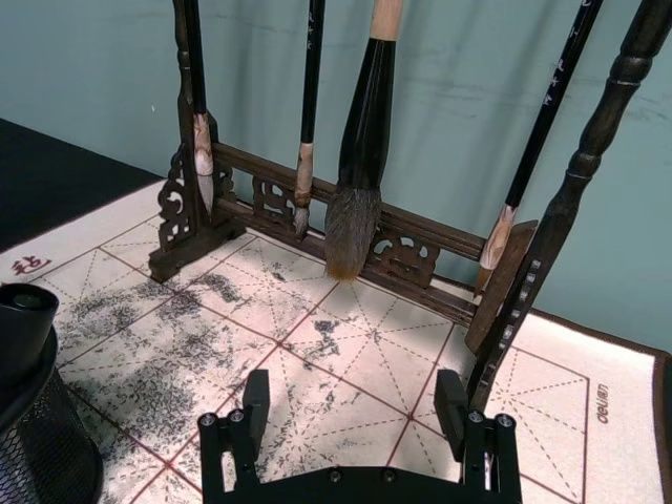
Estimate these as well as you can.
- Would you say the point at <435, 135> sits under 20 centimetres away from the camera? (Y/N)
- N
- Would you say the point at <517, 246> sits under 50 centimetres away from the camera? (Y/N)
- Y
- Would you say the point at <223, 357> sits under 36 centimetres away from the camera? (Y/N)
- Y
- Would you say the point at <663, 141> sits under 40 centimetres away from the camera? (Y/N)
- Y
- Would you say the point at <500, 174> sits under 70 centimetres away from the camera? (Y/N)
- Y
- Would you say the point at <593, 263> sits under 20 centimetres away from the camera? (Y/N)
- N
